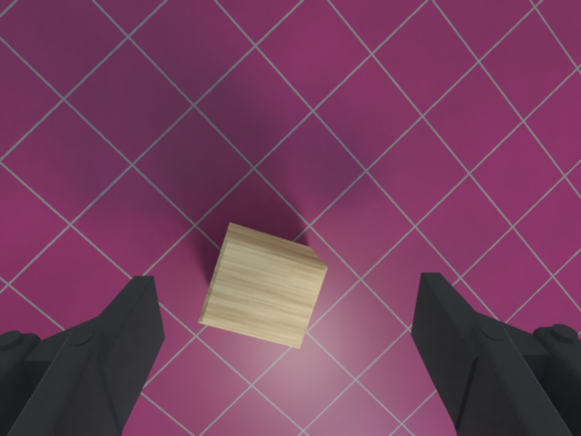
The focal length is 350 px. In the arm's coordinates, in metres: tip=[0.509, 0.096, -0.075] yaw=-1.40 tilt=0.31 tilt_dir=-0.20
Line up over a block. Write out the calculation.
Block: at (263, 287)
Where the gripper would land: (281, 285)
Error right in the picture ~ -0.006 m
Error up in the picture ~ 0.000 m
Picture right, in the arm's axes = (cos(yaw), sin(yaw)) = (cos(-1.40), sin(-1.40)) = (0.170, -0.985)
Picture up, in the arm's axes = (-sin(yaw), cos(yaw)) = (0.985, 0.170)
Move = error right * picture right + error up * picture up = -0.006 * (0.170, -0.985) + 0.000 * (0.985, 0.170) = (-0.001, 0.006) m
Goal = tip + move = (0.509, 0.096) + (-0.001, 0.006) = (0.508, 0.102) m
Distance to move = sqrt((-0.001)**2 + 0.006**2) = 0.006 m
Lined up already (within 0.02 m)? 0.006 < 0.02, so yes
